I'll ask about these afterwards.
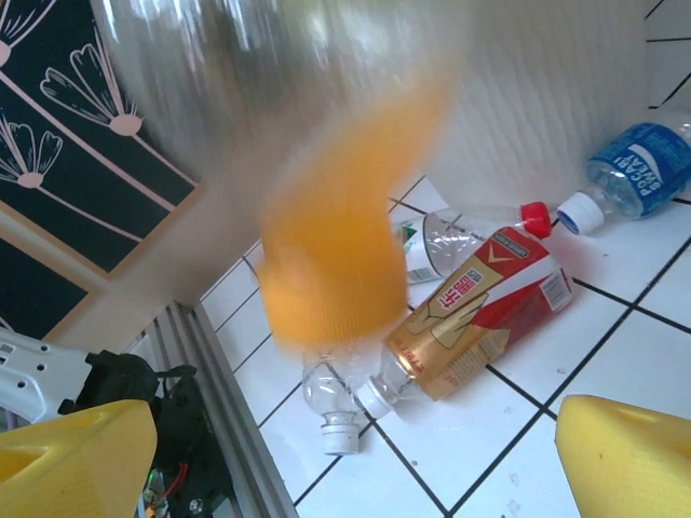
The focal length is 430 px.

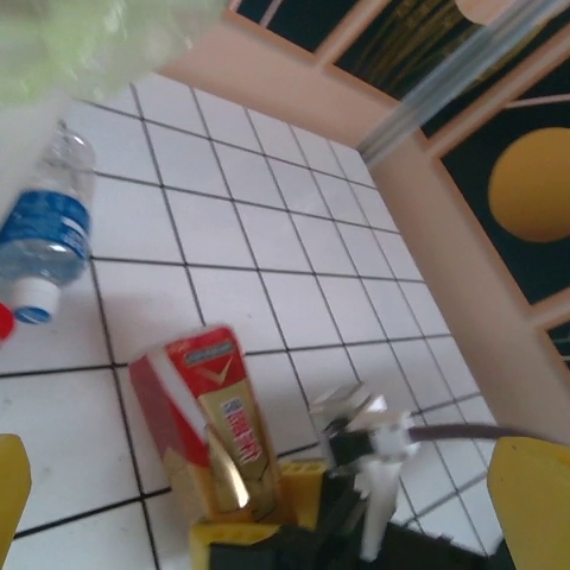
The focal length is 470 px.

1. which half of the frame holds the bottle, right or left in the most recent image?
Left
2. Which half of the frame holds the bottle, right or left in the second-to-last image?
Right
